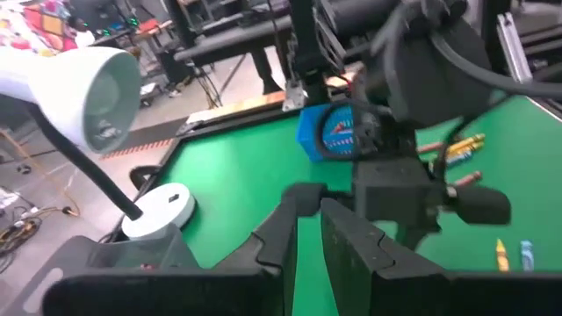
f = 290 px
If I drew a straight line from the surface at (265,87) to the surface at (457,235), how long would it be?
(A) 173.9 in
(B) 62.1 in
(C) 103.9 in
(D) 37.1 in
(C) 103.9 in
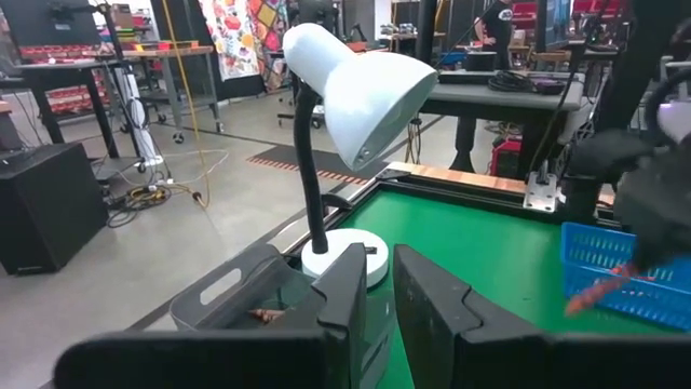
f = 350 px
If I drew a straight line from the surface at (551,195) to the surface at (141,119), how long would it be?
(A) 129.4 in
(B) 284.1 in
(A) 129.4 in
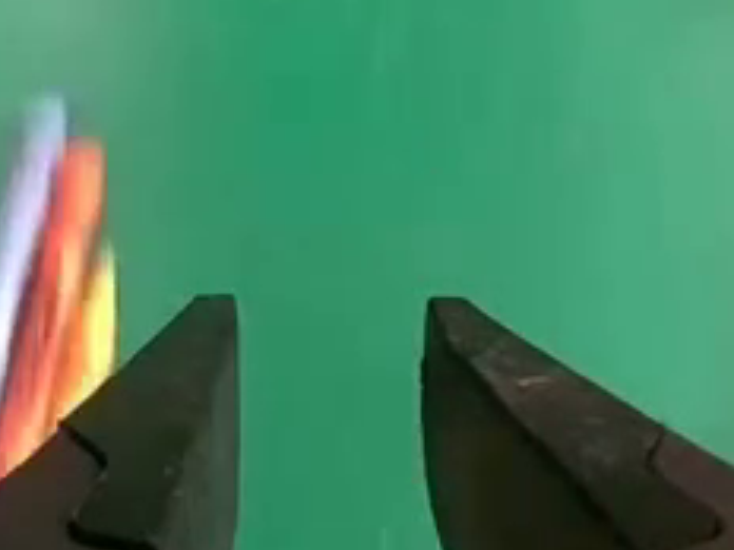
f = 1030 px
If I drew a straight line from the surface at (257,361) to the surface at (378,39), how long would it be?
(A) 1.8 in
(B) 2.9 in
(B) 2.9 in
